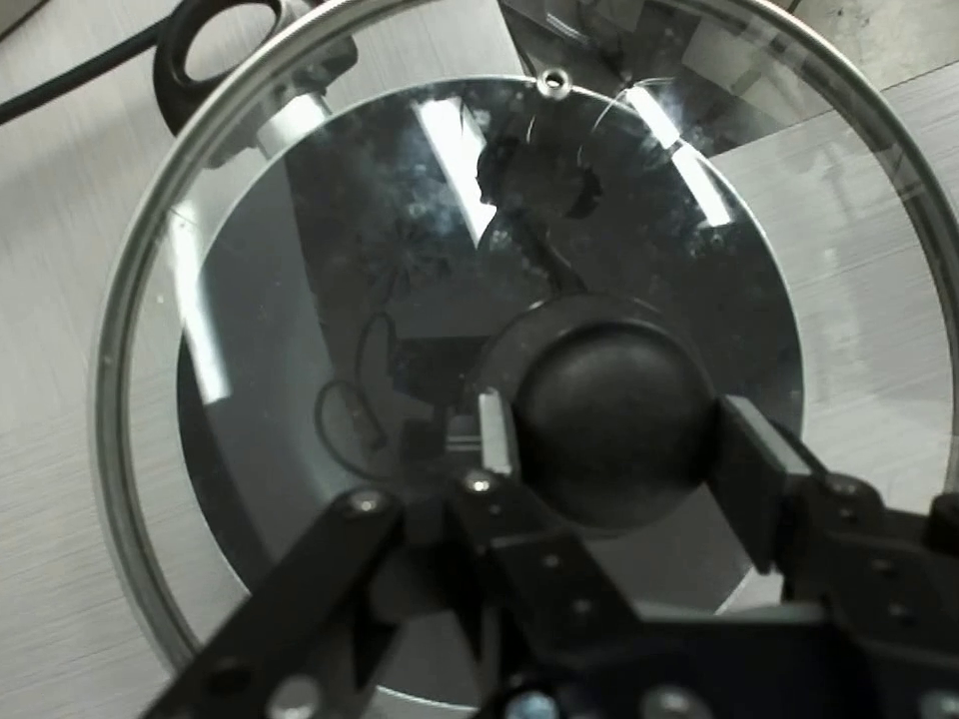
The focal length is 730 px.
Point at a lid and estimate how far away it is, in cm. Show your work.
Position in the image: (462, 161)
Edge pixels: (97, 368), (939, 188)
Apparent span = √((939 - 97)² + (368 - 188)²) = 861 px
Actual span ≈ 25.1 cm
Depth = focal length × actual span / apparent span = 730 × 25.1 / 861 = 21.3 cm
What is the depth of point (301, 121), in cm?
20.9
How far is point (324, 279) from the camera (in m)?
0.211
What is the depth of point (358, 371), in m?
0.213
